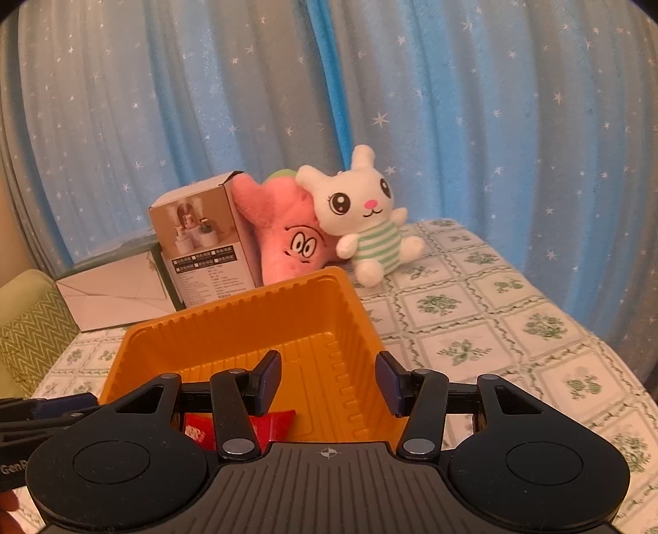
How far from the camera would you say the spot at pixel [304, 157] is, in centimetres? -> That's 56.8 cm.
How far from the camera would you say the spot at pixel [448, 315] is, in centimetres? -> That's 33.9 cm.
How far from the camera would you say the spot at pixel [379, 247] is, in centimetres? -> That's 41.2 cm.
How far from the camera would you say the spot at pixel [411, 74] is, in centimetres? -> That's 45.9 cm.
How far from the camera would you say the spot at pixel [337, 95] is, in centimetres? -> That's 51.0 cm.
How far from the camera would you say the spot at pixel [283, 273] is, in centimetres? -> That's 41.0 cm.
